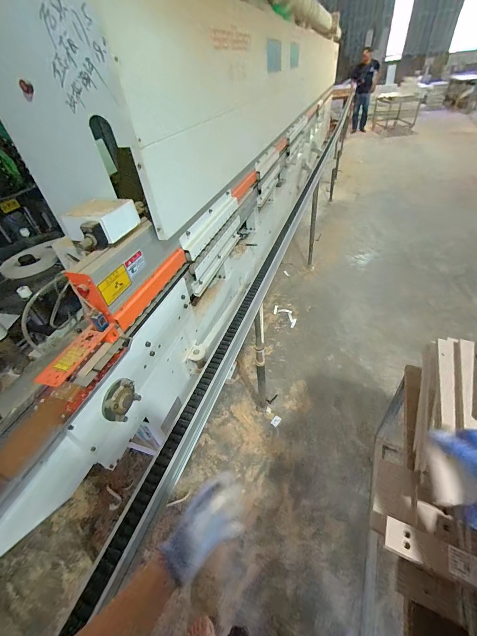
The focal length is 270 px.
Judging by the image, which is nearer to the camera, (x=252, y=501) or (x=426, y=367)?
(x=426, y=367)

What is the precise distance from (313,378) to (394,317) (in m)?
0.786

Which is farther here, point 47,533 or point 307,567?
point 47,533

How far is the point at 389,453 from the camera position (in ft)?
3.707

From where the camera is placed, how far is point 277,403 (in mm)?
1617

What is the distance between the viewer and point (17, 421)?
737 millimetres

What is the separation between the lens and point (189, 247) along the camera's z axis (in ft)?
3.749

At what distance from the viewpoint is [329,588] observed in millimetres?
1051

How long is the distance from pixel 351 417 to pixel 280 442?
40.7 centimetres

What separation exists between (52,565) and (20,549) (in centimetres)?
17.9

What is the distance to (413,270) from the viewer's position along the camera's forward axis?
227.0 centimetres

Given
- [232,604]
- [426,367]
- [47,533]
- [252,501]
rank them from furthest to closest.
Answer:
[47,533] > [252,501] > [232,604] > [426,367]

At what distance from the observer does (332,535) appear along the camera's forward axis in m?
1.164

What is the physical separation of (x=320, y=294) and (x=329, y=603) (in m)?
1.850

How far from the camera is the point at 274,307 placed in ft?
7.399

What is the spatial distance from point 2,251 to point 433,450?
2765 millimetres

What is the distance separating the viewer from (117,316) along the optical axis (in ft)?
2.789

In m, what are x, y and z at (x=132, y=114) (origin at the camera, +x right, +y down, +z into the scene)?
(-0.276, -0.530, 0.711)

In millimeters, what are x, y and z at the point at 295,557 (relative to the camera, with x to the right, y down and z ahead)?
(238, 1008, 1146)

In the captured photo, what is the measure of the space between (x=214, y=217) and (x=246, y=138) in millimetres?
428

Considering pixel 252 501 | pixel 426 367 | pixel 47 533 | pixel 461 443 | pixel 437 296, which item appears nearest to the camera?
pixel 461 443

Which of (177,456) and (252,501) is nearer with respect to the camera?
(177,456)

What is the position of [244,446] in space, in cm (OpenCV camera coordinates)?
(3.2, 69.4, 147.0)
